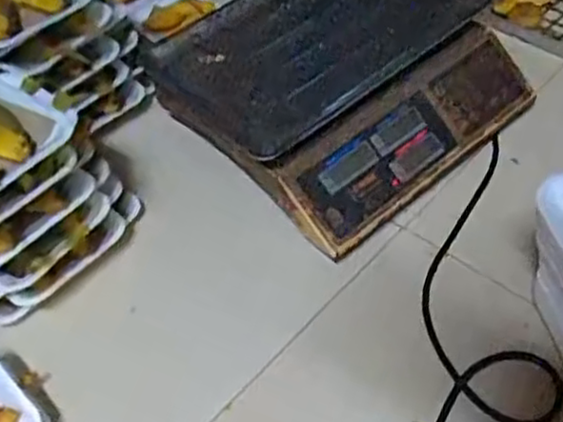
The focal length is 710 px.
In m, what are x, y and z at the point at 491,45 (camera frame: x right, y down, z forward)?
(0.238, -0.189, 0.776)

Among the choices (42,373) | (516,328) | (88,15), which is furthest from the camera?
(88,15)

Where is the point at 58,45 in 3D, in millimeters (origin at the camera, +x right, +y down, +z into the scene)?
(-242, -185, 827)

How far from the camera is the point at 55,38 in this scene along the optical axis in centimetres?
82.4

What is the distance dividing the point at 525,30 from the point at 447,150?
10.37 inches

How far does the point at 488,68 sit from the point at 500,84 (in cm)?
2.4

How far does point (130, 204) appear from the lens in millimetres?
820

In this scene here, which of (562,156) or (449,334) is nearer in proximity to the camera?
(449,334)

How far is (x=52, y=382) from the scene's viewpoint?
71.2 centimetres

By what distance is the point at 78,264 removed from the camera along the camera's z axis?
76.0 cm

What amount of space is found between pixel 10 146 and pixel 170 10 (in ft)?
1.50

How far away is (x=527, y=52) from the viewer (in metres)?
0.85

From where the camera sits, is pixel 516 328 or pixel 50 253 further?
pixel 50 253

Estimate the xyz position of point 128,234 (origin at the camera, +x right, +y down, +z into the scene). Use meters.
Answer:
(-0.162, 0.024, 0.809)

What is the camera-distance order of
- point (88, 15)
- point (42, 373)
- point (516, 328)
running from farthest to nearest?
point (88, 15), point (42, 373), point (516, 328)

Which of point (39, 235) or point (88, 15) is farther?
point (88, 15)

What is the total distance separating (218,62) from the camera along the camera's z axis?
0.81 metres

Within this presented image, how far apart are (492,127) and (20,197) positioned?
479 mm

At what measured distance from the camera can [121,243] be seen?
31.66 inches

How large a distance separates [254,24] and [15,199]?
341mm

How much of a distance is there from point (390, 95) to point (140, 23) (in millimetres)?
473

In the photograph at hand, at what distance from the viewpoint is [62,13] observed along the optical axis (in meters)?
0.81

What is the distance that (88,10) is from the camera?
0.82 meters
